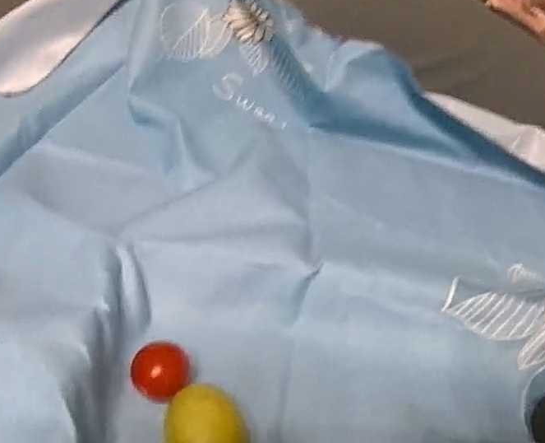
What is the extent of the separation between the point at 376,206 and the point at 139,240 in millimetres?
204

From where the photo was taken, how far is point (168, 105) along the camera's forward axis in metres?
0.444

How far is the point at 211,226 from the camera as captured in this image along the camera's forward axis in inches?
11.78

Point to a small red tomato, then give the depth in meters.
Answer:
(159, 369), 0.216 meters

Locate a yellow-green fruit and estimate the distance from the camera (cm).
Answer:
[205, 432], 18.2 cm

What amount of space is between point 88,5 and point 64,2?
0.086 ft

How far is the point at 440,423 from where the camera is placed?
23.8cm

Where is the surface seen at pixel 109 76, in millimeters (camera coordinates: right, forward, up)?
(-156, 461, 145)

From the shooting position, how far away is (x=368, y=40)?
1.651 ft

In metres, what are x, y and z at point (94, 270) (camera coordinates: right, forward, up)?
(-0.088, 0.240, -0.020)

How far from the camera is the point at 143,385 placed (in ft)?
0.700

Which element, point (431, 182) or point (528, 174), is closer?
point (431, 182)

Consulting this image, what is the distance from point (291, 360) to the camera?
0.257 metres

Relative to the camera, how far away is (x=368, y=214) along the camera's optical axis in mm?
387

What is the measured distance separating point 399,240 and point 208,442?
0.226 m

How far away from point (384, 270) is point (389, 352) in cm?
4.7

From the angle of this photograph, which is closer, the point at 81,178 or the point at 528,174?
the point at 81,178

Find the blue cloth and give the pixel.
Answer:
(314, 226)

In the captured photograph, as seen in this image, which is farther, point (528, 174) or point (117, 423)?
point (528, 174)

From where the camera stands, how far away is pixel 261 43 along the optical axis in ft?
1.651
